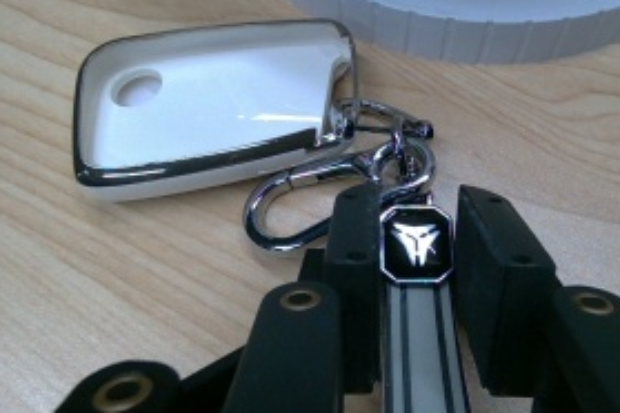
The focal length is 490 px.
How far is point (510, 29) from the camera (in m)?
0.125
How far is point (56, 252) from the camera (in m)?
0.112
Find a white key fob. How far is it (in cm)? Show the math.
Location: (210, 107)
Endpoints: (75, 124), (331, 92)
Apparent size = sqrt((331 - 75)^2 + (124 - 92)^2) = 258 px
Physical size ≈ 5.9 cm
Depth = focal length * physical size / apparent size = 490 * 5.9 / 258 = 11.2 cm
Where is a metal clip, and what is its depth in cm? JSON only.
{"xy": [290, 209], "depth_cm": 11.7}
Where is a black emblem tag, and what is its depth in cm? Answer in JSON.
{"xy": [416, 247], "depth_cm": 9.6}
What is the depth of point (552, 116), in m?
0.129
